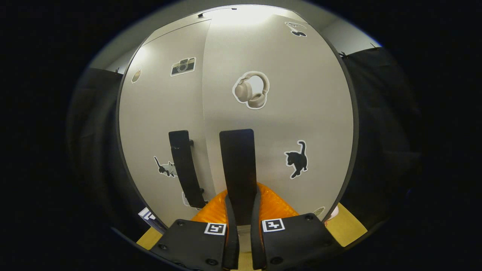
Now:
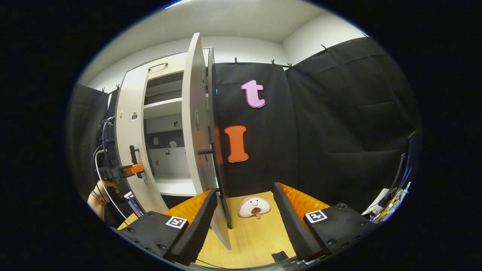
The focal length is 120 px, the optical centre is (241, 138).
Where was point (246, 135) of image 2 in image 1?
hidden
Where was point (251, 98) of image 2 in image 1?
hidden
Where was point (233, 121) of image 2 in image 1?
hidden
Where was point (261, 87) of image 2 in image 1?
hidden
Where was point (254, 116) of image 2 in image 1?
hidden
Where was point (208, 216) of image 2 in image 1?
on the gripper
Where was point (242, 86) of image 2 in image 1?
hidden
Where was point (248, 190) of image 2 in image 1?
hidden
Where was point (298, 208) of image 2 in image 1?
on the gripper
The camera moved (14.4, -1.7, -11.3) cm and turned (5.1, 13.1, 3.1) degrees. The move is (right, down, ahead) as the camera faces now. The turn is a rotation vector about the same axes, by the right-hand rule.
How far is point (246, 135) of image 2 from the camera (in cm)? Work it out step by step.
Match in image 1: hidden, so can't triangulate
Depth: about 53.7 cm
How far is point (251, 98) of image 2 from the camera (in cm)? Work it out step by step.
Match in image 1: hidden, so can't triangulate
Depth: about 54.0 cm
